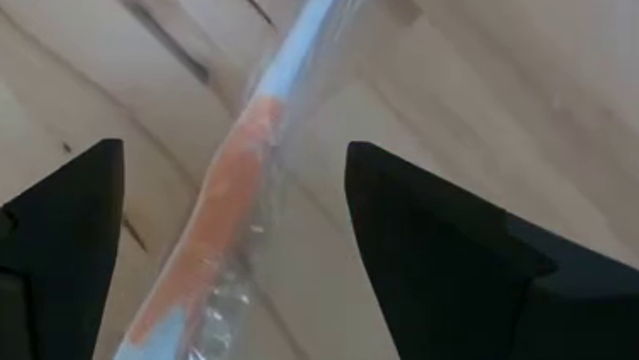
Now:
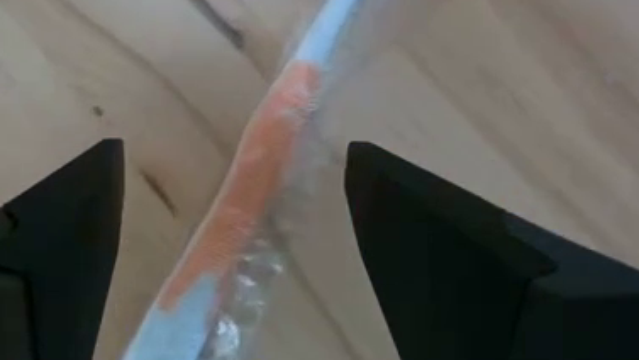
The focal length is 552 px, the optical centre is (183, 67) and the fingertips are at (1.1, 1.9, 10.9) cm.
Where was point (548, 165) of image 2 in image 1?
[500, 189]
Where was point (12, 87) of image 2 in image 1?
out of view
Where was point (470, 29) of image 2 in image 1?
[424, 61]
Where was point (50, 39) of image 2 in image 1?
[17, 77]
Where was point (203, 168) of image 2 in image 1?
[170, 203]
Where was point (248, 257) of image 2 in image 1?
[216, 290]
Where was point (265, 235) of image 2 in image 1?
[232, 267]
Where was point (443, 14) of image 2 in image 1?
[399, 47]
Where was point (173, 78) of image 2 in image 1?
[140, 115]
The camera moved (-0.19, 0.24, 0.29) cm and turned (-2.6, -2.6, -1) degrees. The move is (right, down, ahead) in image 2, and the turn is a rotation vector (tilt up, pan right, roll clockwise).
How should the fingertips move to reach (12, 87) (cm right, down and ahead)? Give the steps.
Same point in image 1: out of view, so can't triangulate
Depth by eye ≈ 12.4 cm
Right of the camera = (x - centre x) * depth / focal length = (12 - 183) * 12.4 / 552 = -3.8 cm
Down from the camera = (y - centre y) * depth / focal length = (87 - 67) * 12.4 / 552 = 0.4 cm
Offset = (right, down, depth) - fingertips = (-3.8, 0.4, 12.4) - (1.1, 1.9, 10.9) = (-4.9, -1.5, 1.5) cm
Would the fingertips close on that exact spot? no
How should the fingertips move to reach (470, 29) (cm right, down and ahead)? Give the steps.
Same point in image 1: (424, 61)
Lens distortion: small
With the camera's turn undone = (424, 61) rotated by (2.6, 2.6, 1) degrees = (455, 40)
Parallax in x = 455 - 470 = -15 px
Pixels from centre = 455 - 183 = 272 px
Depth = (focal length * move right - pixels from centre * move ahead) / parallax = (552 * (-0.19) - 272 * 0.29) / (-15) = (-104.88 - 78.88) / (-15) = -183.76 / (-15) = 12.3 cm
Right of the camera = (x - centre x) * depth / focal length = (470 - 183) * 12.3 / 552 = 6.4 cm
Down from the camera = (y - centre y) * depth / focal length = (29 - 67) * 12.3 / 552 = -0.8 cm
Offset = (right, down, depth) - fingertips = (6.4, -0.8, 12.3) - (1.1, 1.9, 10.9) = (5.3, -2.7, 1.4) cm
Would the fingertips close on that exact spot? no
